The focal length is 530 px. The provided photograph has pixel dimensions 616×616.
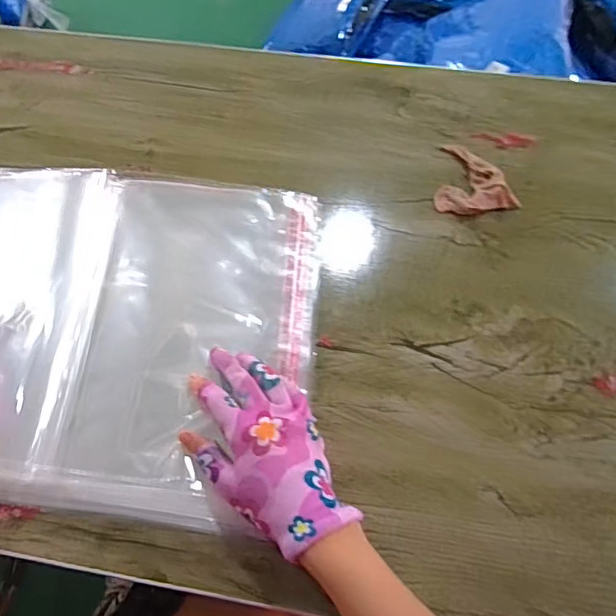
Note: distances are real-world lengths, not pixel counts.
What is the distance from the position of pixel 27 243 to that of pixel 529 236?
0.505 metres

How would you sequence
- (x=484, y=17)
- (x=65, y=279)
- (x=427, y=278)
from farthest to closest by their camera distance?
(x=484, y=17) > (x=427, y=278) > (x=65, y=279)

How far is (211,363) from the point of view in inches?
17.95

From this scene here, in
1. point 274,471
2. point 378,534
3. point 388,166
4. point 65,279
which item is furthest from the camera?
point 388,166

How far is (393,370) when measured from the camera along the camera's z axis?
49.1cm

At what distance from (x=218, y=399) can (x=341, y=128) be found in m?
0.354

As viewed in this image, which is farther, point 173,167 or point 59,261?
point 173,167

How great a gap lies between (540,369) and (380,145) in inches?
11.03

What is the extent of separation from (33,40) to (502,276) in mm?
629

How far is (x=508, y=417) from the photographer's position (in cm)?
48.8

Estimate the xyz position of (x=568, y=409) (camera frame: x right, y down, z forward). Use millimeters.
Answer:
(214, 86, 501)

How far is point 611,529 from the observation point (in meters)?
0.462

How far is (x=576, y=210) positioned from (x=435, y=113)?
18.1 cm

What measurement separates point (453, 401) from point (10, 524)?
14.97 inches

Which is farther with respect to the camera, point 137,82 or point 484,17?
point 484,17

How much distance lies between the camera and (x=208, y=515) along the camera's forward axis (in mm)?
416

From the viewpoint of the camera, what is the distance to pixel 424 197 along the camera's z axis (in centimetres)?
58.3

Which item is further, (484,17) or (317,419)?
(484,17)

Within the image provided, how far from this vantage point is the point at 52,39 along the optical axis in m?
0.643

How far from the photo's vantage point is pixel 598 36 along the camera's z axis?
1.119m

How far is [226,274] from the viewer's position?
509 millimetres

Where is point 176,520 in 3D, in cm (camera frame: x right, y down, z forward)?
(-10.6, 16.8, 41.1)

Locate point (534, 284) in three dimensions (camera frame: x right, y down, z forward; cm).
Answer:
(20.7, -2.3, 55.4)
